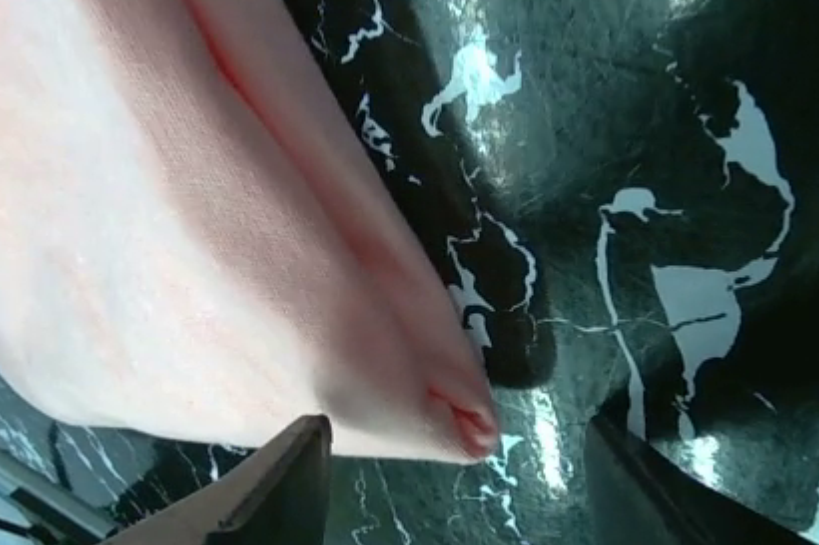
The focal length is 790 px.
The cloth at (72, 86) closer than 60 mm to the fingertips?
no
